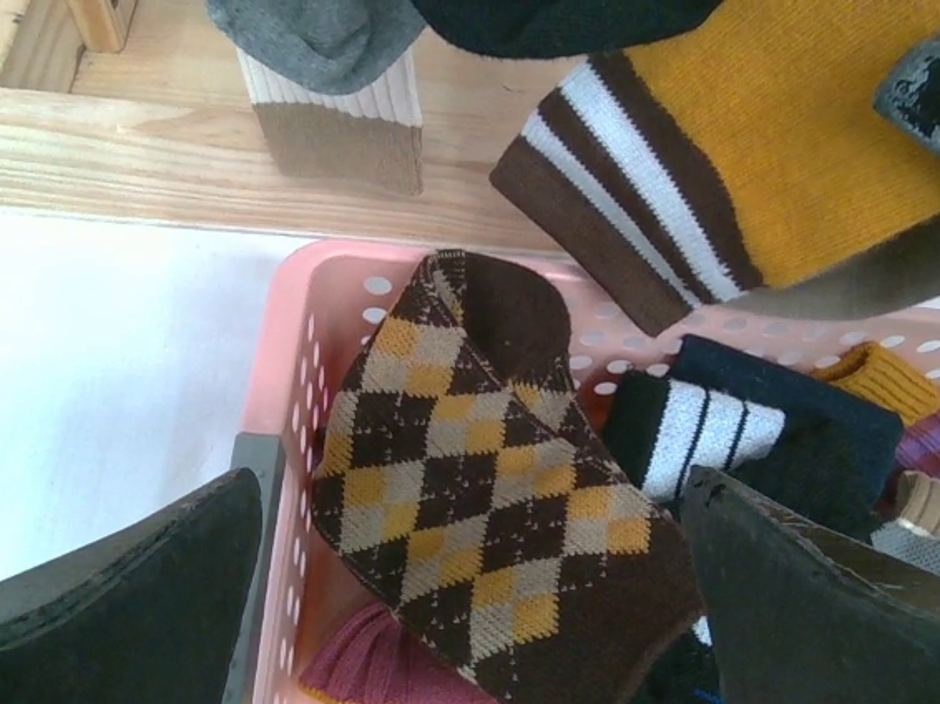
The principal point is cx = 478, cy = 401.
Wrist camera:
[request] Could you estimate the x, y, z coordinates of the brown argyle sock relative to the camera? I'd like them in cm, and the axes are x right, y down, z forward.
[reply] (0.2, 3.1, 22.4)
